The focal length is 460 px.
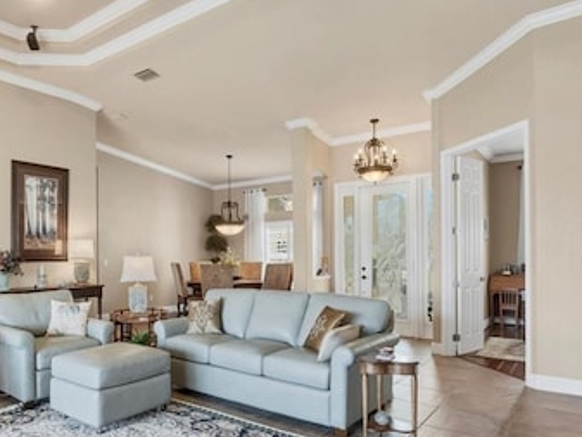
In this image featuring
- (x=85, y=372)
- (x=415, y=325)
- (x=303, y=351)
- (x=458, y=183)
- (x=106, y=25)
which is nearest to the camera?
(x=85, y=372)

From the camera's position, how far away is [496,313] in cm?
803

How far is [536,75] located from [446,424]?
325 centimetres

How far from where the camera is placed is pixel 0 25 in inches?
171

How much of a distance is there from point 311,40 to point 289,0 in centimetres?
74

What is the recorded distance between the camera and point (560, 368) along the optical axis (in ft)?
15.1

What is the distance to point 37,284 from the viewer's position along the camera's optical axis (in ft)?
17.1

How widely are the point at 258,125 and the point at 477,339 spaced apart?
4.24m

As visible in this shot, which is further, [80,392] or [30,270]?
[30,270]

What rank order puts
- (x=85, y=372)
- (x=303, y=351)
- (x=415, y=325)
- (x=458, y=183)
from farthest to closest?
(x=415, y=325) > (x=458, y=183) > (x=303, y=351) > (x=85, y=372)

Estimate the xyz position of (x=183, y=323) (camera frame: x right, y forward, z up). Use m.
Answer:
(-1.04, 4.27, -1.02)

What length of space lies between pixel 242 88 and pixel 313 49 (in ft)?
3.96

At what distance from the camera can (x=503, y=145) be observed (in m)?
6.92

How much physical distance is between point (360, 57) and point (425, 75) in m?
1.00

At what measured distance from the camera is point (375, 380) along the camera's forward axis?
355 cm

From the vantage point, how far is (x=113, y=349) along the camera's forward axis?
3.35 m

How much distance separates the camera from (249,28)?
4443 millimetres

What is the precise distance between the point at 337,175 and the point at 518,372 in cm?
407

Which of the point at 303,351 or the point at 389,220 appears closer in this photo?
the point at 303,351

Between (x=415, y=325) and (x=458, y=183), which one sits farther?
(x=415, y=325)

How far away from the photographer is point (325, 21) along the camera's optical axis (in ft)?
14.5

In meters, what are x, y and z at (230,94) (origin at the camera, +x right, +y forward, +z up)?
(-0.81, 5.96, 1.56)

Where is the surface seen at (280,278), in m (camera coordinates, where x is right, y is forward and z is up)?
(-0.22, 7.63, -1.01)
